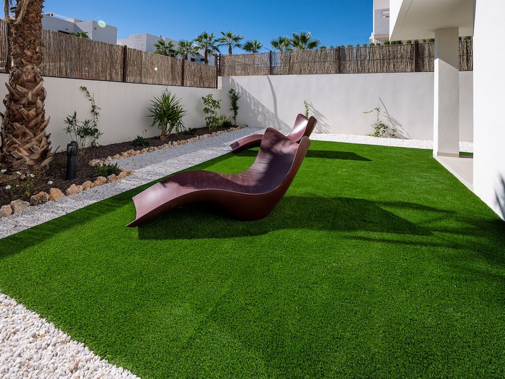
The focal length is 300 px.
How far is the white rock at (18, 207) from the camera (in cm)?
382.0
